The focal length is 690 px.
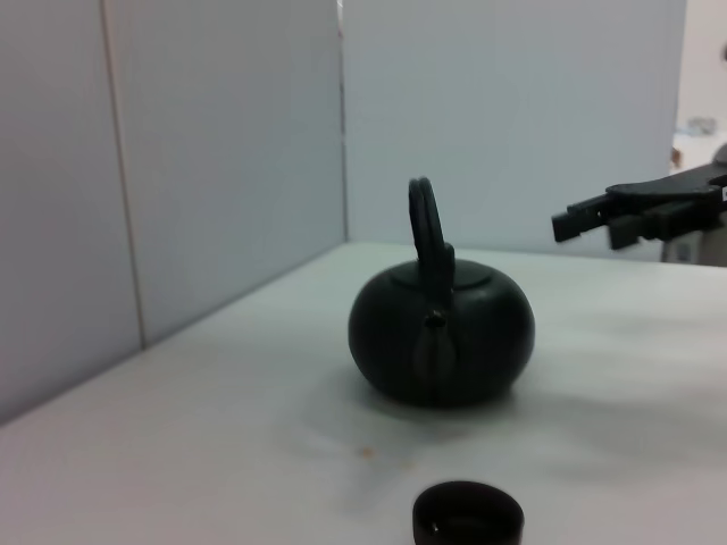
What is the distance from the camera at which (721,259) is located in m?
1.598

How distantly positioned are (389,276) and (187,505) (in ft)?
0.675

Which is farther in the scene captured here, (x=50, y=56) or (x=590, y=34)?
(x=590, y=34)

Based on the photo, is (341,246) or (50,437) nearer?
(50,437)

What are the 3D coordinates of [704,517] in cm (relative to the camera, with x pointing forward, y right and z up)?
(36.0, 18.0, -12.5)

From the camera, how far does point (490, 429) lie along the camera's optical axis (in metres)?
0.454

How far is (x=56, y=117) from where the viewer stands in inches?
19.75

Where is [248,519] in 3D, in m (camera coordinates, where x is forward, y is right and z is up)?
(0.373, -0.057, -0.131)

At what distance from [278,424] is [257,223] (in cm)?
32.6

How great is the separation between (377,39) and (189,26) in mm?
317

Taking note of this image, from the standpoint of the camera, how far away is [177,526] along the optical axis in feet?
1.213

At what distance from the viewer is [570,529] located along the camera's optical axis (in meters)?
0.355

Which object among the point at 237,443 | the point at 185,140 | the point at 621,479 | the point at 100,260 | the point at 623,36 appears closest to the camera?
the point at 621,479

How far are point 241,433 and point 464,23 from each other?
0.579 meters

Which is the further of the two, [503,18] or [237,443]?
[503,18]

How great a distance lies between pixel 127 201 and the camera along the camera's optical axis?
57.3 centimetres

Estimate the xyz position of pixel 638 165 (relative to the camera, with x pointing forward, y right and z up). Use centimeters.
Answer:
(79.9, 32.4, 12.6)

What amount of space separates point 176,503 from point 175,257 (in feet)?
0.962

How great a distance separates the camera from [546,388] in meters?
0.507

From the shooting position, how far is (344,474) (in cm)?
41.1

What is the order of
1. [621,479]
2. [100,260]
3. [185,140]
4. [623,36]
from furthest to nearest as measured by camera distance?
[623,36]
[185,140]
[100,260]
[621,479]

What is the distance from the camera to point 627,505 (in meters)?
0.372

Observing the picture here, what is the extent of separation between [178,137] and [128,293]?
14.6cm
